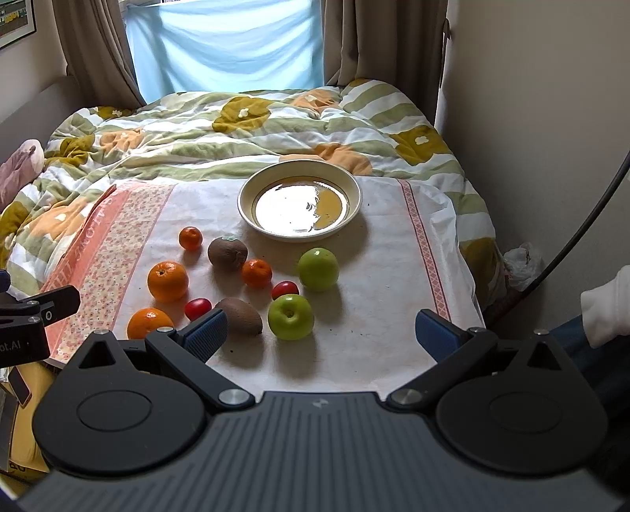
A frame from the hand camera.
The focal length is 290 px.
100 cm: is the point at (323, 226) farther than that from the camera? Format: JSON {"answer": false}
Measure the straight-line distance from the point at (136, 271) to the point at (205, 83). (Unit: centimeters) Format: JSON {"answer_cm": 150.8}
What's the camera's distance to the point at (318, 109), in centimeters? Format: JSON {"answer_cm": 118.5}
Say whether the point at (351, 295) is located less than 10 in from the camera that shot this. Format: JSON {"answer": false}
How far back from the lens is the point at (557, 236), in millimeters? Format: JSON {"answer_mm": 638}
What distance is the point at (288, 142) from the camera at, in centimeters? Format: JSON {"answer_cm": 96.3}
